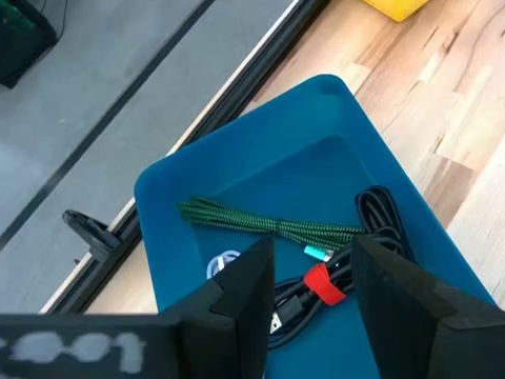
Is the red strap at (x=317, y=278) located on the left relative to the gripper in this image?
no
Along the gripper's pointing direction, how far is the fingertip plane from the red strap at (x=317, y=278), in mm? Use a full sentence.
Moving straight along its axis, the tool tip reaches the level of the red strap at (x=317, y=278) after 104 millimeters.
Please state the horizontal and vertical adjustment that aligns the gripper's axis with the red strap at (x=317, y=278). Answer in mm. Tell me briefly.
Go 11 millimeters to the right and 80 millimeters down.
